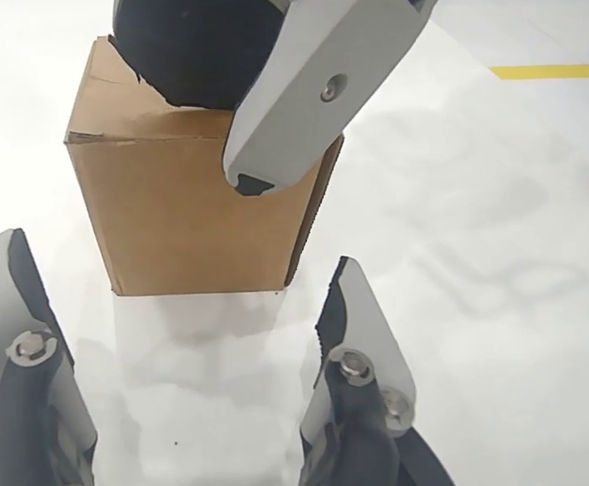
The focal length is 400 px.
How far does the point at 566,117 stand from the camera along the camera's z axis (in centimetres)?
159.5

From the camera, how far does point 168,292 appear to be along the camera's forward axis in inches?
6.86

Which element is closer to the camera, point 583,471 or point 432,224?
point 583,471

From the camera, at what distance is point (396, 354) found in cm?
10.1

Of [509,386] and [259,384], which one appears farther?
[509,386]

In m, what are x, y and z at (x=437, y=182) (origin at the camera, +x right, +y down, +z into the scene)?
(0.083, -0.036, 0.264)

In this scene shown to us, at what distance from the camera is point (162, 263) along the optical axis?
6.27 inches

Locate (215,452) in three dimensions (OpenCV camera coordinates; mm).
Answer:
(-26, 74, 135)

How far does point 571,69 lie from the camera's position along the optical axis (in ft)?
6.098

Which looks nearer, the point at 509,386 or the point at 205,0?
the point at 205,0

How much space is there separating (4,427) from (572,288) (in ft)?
0.801

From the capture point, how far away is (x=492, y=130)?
314 millimetres

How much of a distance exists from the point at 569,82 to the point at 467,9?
0.728m

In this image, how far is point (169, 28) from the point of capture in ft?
0.356

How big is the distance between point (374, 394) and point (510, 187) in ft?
0.737

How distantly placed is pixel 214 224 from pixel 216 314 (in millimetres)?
46

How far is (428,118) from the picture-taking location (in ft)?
1.033

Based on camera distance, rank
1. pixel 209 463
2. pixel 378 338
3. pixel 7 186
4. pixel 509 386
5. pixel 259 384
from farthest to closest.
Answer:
pixel 7 186, pixel 509 386, pixel 259 384, pixel 209 463, pixel 378 338

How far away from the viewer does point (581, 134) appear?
1.532 m

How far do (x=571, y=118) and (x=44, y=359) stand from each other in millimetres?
1867

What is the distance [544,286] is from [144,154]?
19.8 cm

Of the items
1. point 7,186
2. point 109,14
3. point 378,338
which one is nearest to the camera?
point 378,338

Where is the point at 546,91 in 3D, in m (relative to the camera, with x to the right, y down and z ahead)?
(0.922, -0.559, 1.710)
